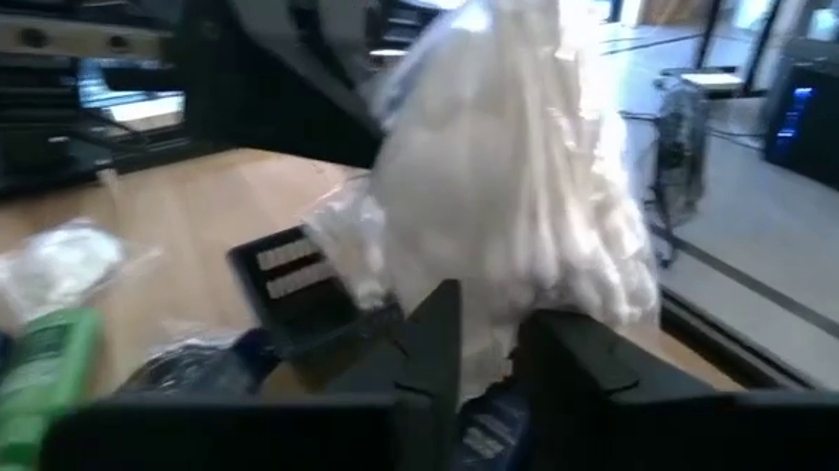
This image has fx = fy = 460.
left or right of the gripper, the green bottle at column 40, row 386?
left
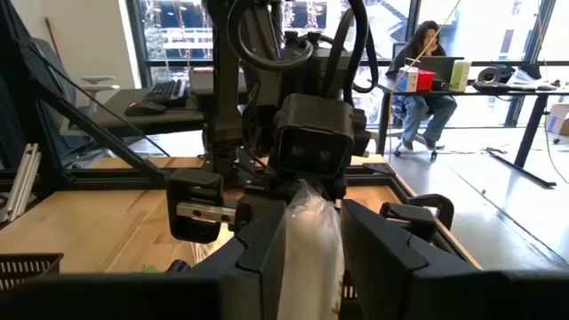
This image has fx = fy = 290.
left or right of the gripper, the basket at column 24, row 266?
left
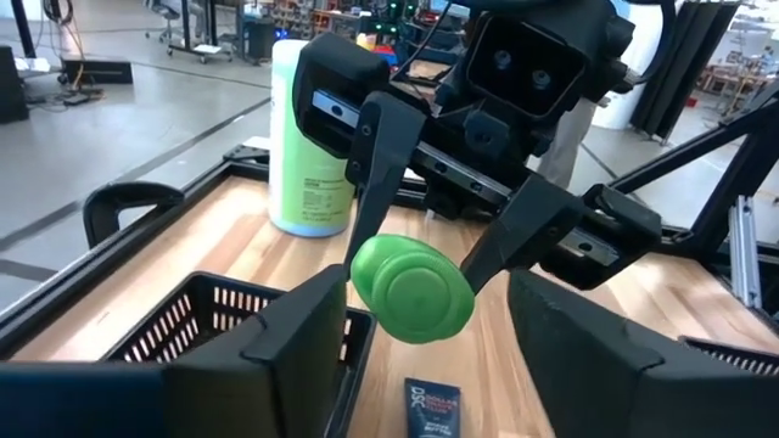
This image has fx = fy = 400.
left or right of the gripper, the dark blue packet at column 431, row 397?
right
